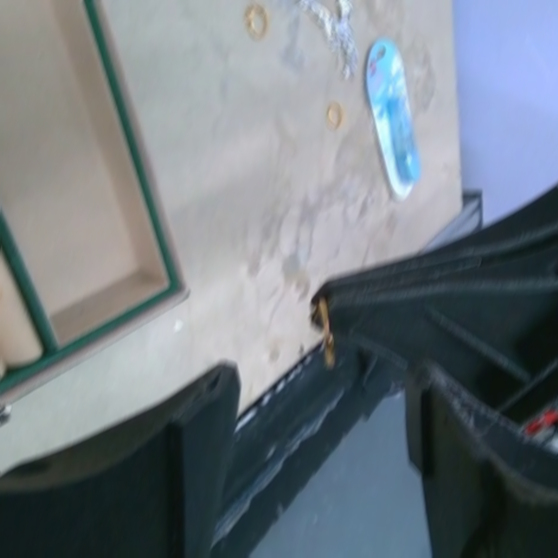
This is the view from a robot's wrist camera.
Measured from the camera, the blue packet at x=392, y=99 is 0.535 metres away.
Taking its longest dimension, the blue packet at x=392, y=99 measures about 0.169 metres.
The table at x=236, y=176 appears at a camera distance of 0.366 metres.
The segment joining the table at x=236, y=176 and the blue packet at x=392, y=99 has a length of 0.241 metres.
